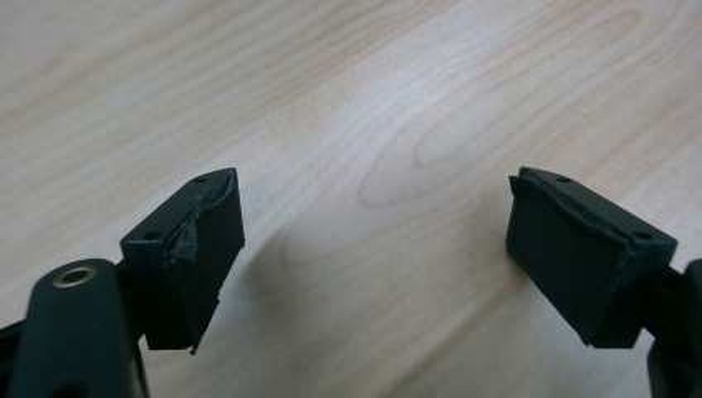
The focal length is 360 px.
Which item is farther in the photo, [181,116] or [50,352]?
[181,116]

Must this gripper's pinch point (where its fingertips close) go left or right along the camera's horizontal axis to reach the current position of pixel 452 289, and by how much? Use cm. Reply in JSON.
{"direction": "right", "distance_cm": 1.9}

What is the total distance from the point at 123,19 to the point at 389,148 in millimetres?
135

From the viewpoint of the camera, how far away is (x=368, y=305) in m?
0.102

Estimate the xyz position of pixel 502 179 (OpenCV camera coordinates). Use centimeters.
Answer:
(4.8, -0.6, 11.3)

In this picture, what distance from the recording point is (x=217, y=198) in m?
0.084

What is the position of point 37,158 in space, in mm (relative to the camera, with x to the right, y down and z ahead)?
(-116, -15, 132)

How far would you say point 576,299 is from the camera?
75 millimetres

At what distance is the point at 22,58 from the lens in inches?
6.03

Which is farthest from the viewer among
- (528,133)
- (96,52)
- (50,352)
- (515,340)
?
(96,52)

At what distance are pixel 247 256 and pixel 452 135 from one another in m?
0.077

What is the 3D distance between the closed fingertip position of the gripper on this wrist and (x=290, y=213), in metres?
0.029

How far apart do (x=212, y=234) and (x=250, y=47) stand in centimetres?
9.3

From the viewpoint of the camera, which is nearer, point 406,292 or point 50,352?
point 50,352

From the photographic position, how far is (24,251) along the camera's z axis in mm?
118

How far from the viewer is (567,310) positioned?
78 mm

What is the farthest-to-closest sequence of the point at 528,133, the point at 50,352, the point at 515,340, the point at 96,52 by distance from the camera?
the point at 96,52 > the point at 528,133 > the point at 515,340 > the point at 50,352

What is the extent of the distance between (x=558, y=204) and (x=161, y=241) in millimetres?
80

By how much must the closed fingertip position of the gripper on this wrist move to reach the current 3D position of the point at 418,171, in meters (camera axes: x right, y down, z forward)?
(0.012, -0.011, 0.004)

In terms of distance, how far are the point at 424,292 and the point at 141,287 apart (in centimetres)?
7.1

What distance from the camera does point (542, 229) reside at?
0.082 metres

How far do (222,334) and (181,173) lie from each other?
0.056 meters

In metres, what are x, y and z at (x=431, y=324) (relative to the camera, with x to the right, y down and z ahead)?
(0.022, 0.034, 0.099)

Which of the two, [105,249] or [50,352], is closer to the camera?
[50,352]

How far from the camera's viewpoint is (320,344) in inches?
3.92

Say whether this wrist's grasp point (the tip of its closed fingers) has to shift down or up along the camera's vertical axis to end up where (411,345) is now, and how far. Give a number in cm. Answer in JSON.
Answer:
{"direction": "down", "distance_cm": 3.8}

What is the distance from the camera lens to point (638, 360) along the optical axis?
82 mm
